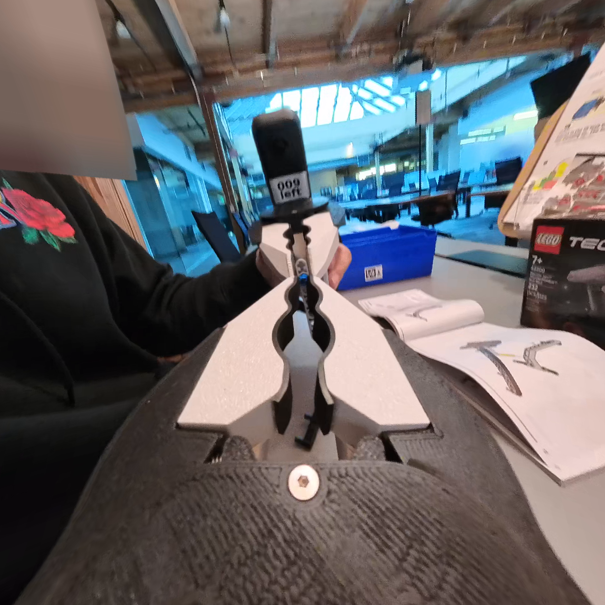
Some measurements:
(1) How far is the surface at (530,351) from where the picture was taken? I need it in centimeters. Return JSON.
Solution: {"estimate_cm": 24.8}
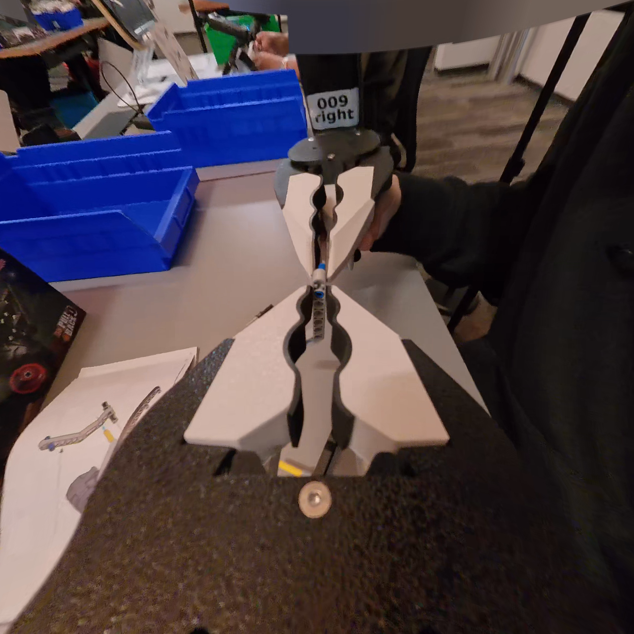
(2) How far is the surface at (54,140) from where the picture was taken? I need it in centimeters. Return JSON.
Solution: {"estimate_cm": 55.3}
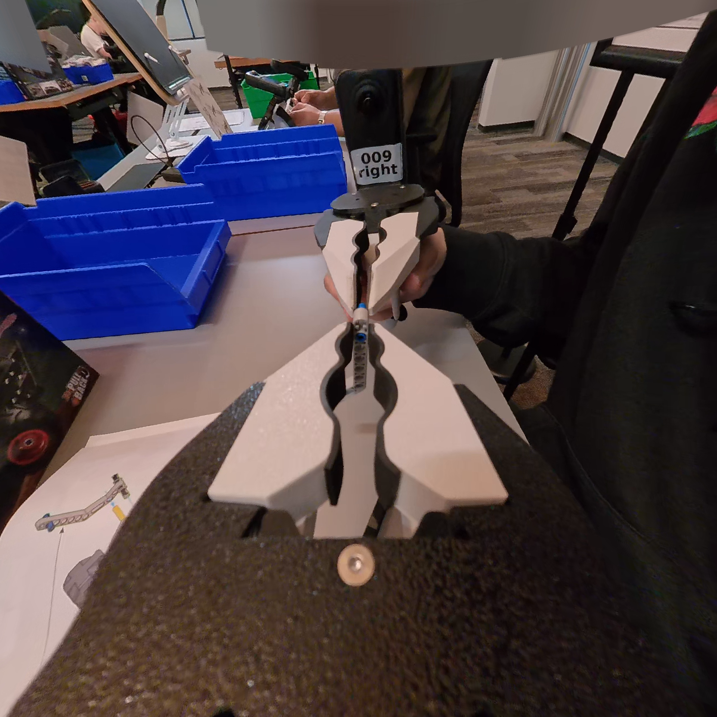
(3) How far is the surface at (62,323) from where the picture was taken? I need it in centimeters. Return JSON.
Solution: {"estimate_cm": 36.3}
